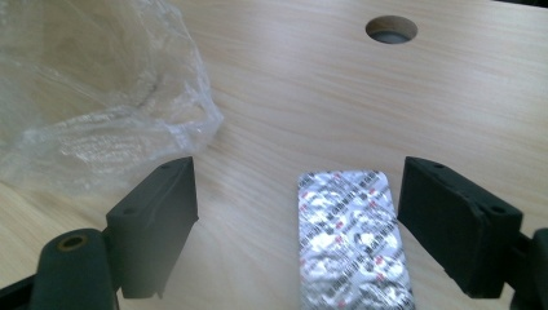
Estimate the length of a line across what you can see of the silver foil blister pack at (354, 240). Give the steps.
Physical size ≈ 5.5 cm
Opposite edges: (300, 242), (400, 239)
Apparent size = sqrt((400 - 300)^2 + (242 - 239)^2) = 100 px
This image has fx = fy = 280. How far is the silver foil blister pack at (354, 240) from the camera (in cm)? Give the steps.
Distance from the camera = focal length * physical size / apparent size = 280 * 5.5 / 100 = 15.4 cm
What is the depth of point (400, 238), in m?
0.155
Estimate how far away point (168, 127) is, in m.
0.174
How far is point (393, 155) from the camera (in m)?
0.198
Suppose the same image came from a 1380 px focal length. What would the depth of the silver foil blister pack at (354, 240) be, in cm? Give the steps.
Distance from the camera = focal length * physical size / apparent size = 1380 * 5.5 / 100 = 75.9 cm
